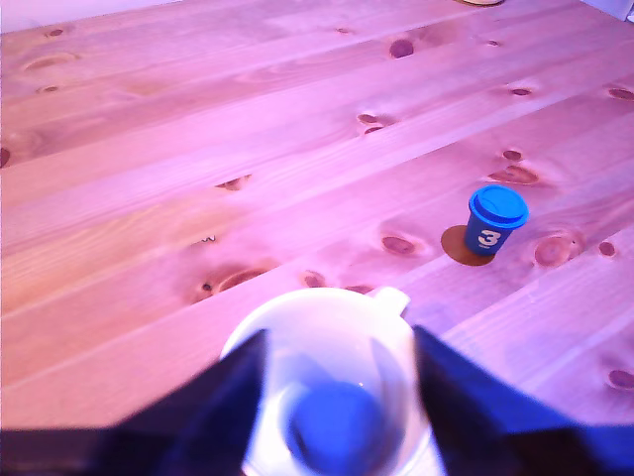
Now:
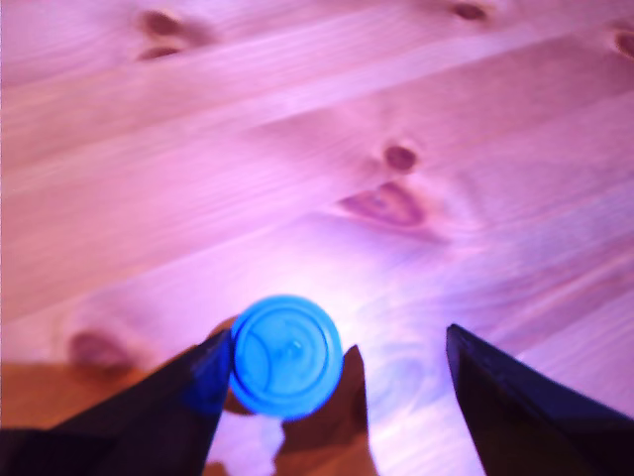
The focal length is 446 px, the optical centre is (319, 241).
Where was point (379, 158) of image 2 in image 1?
[501, 156]
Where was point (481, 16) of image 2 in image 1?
[528, 93]
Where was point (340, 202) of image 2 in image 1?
[489, 176]
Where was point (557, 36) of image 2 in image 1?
[574, 95]
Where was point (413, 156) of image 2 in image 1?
[519, 153]
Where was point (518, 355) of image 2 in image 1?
[619, 231]
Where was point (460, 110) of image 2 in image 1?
[535, 132]
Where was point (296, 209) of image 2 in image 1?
[467, 181]
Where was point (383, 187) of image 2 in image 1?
[509, 168]
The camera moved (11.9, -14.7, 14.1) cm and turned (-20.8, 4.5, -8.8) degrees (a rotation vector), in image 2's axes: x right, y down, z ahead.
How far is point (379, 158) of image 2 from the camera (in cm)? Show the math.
Match in image 1: (501, 156)
Lens distortion: small
Without the rotation = (501, 156) rotated by (20.8, -4.5, 8.8) degrees = (508, 5)
Disparity in y = 5 - 158 = -153 px
Pixels from centre = 5 - 241 = -236 px
Depth = (focal length * move down - pixels from centre * move ahead) / disparity = (446 * (-14.7) - (-236) * 14.1) / (-153) = (-6556.2 - (-3327.6)) / (-153) = -3228.6 / (-153) = 21.1 cm
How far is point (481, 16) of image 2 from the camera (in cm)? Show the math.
Match in image 1: (528, 93)
Lens distortion: small
Without the rotation = (528, 93) rotated by (20.8, -4.5, 8.8) degrees = (560, -69)
Disparity in y = -69 - 16 = -85 px
Pixels from centre = -69 - 241 = -310 px
Depth = (focal length * move down - pixels from centre * move ahead) / disparity = (446 * (-14.7) - (-310) * 14.1) / (-85) = (-6556.2 - (-4371)) / (-85) = -2185.2 / (-85) = 25.7 cm
